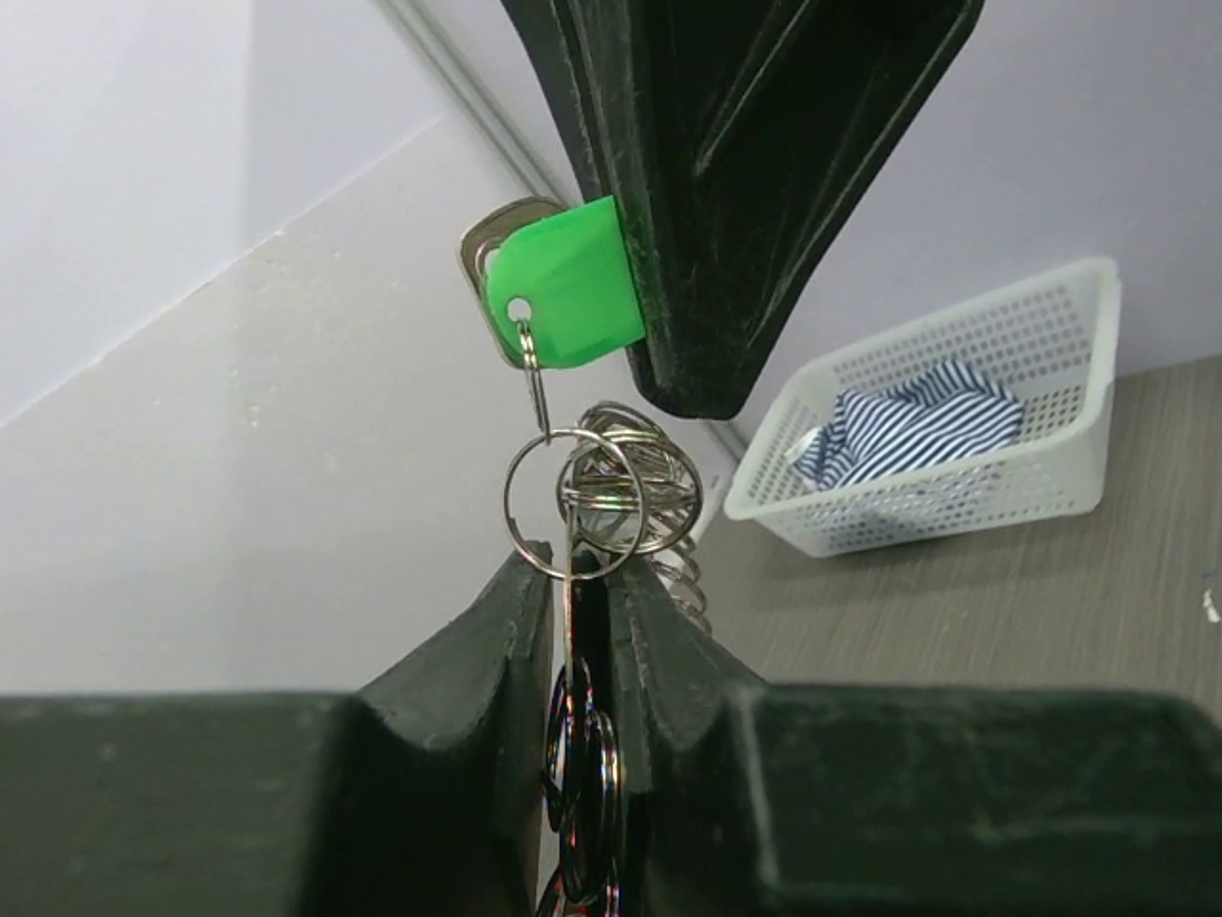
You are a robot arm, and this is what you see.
Determine the length of the white basket. Round it. 14 inches
Which is the closer of the two, the white basket or the green key? the green key
